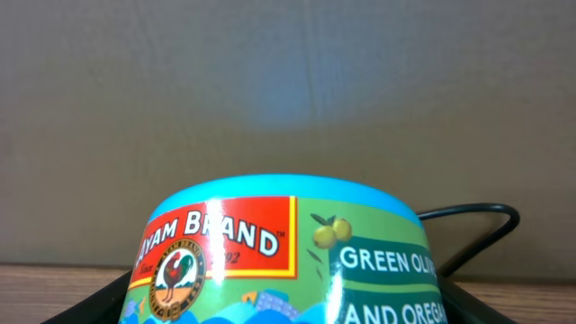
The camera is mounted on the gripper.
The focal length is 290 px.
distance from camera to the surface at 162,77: 16 cm
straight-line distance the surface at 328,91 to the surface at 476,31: 7 cm
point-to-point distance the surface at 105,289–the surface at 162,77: 13 cm
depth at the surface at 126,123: 19 cm
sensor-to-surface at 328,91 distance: 15 cm
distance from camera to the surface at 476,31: 12 cm
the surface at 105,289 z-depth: 7 cm
